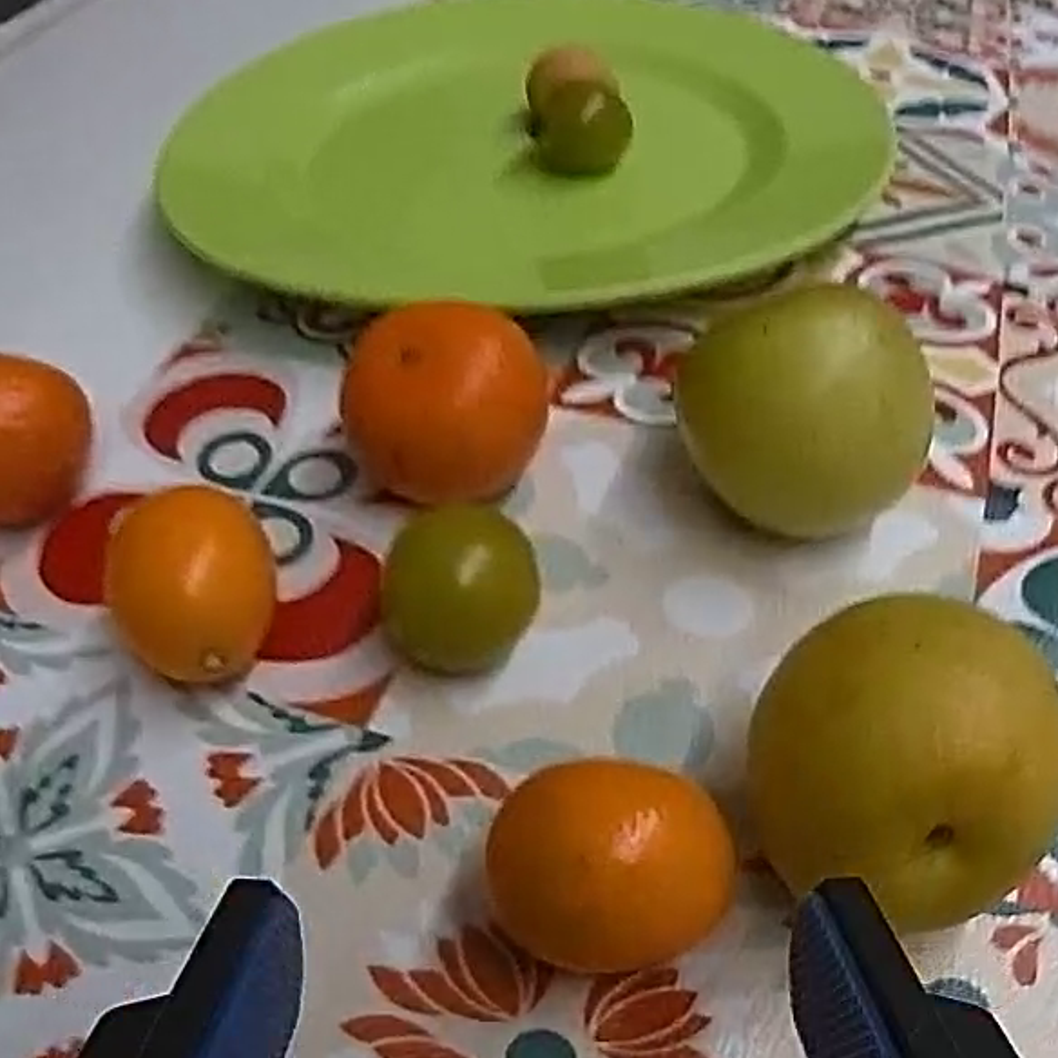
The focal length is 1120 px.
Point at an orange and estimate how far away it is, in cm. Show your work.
Position in the image: (191, 584)
Edges: (190, 486), (190, 687)
Apparent span = 687 - 486 = 201 px
Actual span ≈ 3.6 cm
Depth = focal length × actual span / apparent span = 1120 × 3.6 / 201 = 20.1 cm
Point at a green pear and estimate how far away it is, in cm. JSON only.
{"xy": [807, 412], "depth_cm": 18.9}
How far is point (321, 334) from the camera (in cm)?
27.4
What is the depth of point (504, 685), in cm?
20.0
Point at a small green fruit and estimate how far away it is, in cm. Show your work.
Position in the image: (462, 589)
Edges: (461, 504), (461, 678)
Apparent span = 678 - 504 = 174 px
Actual span ≈ 3.0 cm
Depth = focal length × actual span / apparent span = 1120 × 3.0 / 174 = 19.3 cm
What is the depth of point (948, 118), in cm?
35.0
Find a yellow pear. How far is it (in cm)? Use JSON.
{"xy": [912, 761], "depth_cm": 13.8}
